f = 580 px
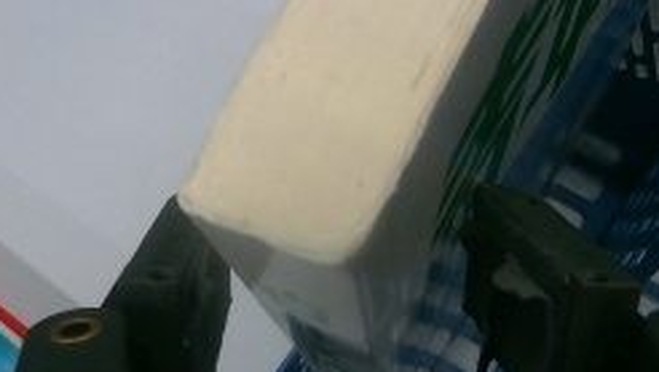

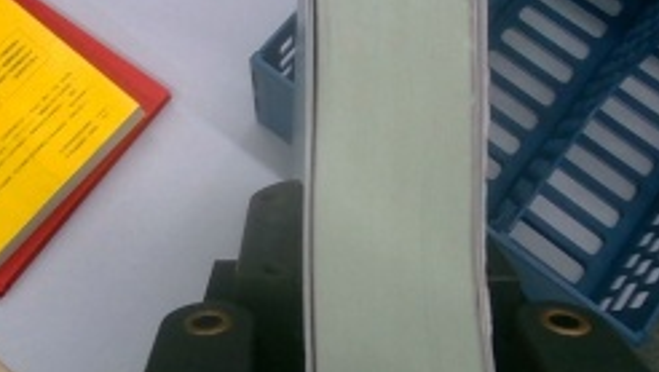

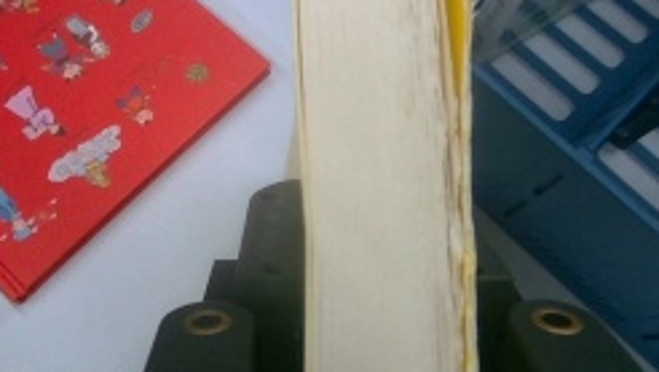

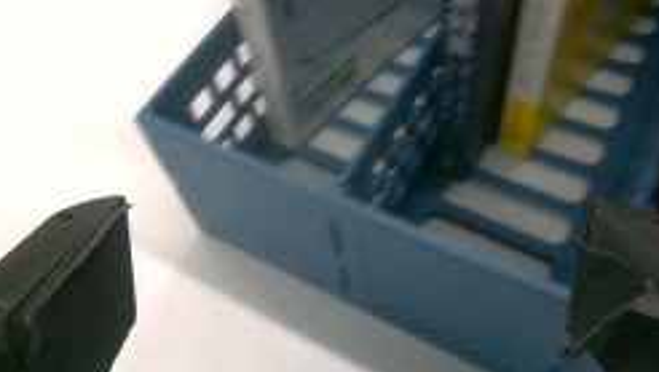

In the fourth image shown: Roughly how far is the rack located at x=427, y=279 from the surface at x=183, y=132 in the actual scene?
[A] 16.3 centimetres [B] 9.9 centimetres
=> B
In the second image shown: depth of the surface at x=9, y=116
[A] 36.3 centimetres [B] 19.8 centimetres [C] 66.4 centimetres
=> A
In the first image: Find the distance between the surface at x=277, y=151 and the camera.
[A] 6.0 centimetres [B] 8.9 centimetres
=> A
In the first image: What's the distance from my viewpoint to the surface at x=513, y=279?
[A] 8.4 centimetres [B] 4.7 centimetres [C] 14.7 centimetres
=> A
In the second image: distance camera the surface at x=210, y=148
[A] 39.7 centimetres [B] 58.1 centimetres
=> A
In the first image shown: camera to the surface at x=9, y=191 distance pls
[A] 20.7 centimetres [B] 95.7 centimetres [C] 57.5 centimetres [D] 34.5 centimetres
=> D
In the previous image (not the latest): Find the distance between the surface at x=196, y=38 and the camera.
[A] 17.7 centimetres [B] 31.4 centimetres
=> B
